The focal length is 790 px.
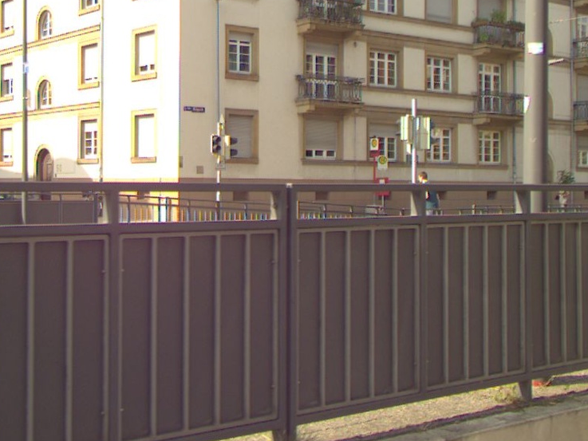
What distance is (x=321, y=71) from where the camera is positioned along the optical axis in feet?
111

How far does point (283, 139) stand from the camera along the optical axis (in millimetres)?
32518

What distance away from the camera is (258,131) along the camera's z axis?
31645 millimetres

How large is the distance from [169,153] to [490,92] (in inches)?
689

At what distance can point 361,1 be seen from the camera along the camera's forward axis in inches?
1378

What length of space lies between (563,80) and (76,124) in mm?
26216

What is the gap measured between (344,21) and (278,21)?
10.3ft

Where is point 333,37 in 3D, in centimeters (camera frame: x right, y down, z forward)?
(157, -752, 3418)

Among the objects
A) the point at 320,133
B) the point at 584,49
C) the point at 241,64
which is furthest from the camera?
the point at 584,49

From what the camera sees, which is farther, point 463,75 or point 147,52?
point 463,75

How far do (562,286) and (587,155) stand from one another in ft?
148

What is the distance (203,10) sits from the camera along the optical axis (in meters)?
29.6

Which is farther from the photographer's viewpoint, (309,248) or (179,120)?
(179,120)

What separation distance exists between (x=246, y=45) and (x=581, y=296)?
92.6 ft

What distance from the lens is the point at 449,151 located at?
39152 millimetres

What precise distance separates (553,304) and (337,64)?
3092cm

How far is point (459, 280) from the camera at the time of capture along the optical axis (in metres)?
3.61

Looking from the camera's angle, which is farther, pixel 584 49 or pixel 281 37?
pixel 584 49

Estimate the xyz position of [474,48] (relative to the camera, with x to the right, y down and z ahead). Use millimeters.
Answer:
(8408, -8018, 39660)

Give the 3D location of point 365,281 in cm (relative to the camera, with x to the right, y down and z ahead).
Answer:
(26, 23, 327)

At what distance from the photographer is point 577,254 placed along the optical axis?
4.14 metres

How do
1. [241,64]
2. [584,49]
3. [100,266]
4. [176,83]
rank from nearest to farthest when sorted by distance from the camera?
[100,266]
[176,83]
[241,64]
[584,49]

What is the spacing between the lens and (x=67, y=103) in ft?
110
